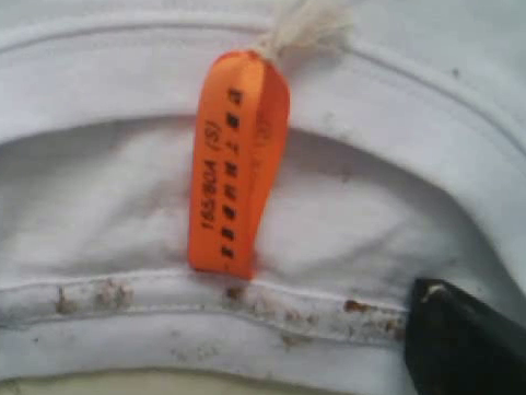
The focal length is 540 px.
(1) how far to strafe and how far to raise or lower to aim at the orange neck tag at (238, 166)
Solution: right by 0.7 centimeters / up by 3.6 centimeters
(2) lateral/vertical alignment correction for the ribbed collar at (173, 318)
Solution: left by 0.6 centimeters / down by 0.4 centimeters
